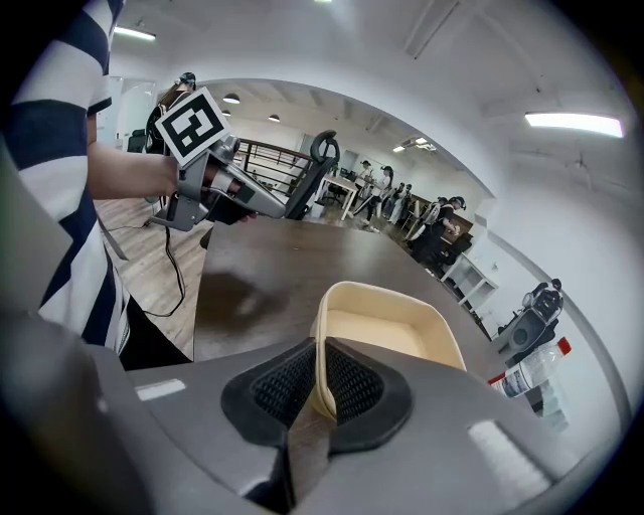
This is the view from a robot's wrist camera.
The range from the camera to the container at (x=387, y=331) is 16.7 centimetres.
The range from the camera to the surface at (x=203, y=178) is 13.5 centimetres.
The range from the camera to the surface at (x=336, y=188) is 422.6 centimetres.
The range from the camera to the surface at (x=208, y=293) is 20.9 centimetres.
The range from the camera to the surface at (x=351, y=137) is 434.2 centimetres.
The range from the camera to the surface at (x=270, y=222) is 46.7 centimetres.
